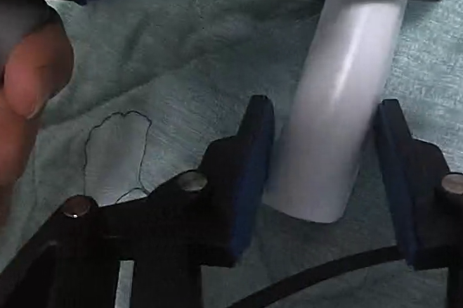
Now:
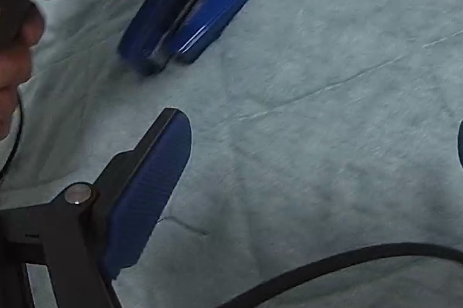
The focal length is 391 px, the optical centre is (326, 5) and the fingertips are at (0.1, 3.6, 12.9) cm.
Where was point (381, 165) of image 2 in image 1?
[423, 109]
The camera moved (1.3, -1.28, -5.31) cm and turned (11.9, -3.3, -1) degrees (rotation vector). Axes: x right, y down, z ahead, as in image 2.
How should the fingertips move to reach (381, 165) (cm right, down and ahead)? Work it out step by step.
Match in image 1: (423, 109)
Lens distortion: significant, but it mostly cancels in the depth
Corrected for the turn = (423, 109) rotated by (-11.9, 3.3, 1) degrees = (454, 207)
Parallax in x = 454 - 381 = 73 px
Pixels from centre = 454 - 326 = 128 px
Depth = (focal length × move right - pixels from centre × move ahead) / parallax = (391 × 1.3 - 128 × (-5.31)) / 73 = (508.3 - (-679.68)) / 73 = 1187.98 / 73 = 16.3 cm
Right of the camera ≈ 2.5 cm
Down from the camera ≈ 7.2 cm
From the fingertips = (right, down, depth) - fingertips = (2.5, 7.2, 16.3) - (0.1, 3.6, 12.9) = (2.4, 3.6, 3.4) cm
Would closing now pinch that exact spot? no
